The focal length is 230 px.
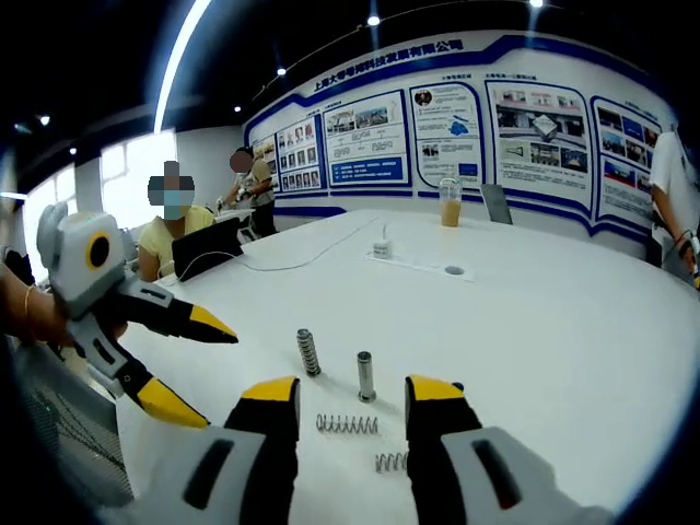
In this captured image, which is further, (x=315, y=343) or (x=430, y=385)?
(x=315, y=343)

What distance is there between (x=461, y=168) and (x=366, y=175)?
109.4 centimetres

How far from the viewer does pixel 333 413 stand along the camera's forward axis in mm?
181

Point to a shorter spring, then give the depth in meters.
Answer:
(389, 464), 0.127 meters

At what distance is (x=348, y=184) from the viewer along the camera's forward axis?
106.93 inches

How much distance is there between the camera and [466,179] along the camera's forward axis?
1807 millimetres

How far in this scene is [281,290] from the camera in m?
0.421

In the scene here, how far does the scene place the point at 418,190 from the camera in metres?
2.178

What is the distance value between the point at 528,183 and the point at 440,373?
202.4 centimetres

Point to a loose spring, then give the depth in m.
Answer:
(347, 423), 0.167 m

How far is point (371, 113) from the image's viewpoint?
2.103 meters

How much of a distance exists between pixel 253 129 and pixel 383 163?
122.75 inches

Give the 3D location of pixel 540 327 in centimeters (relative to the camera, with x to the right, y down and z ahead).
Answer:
(26.7, 8.2, 24.1)

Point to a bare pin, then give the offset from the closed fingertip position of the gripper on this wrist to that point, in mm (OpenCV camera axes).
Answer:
[365,374], offset (6, 25, 53)

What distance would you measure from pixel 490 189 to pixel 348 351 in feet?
3.732

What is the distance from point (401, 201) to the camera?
2354 millimetres

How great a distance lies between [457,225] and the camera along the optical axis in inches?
30.69

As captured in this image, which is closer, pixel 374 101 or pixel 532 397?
pixel 532 397

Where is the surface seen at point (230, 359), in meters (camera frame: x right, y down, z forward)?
(-0.159, 0.114, 0.249)

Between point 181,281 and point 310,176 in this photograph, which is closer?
point 181,281
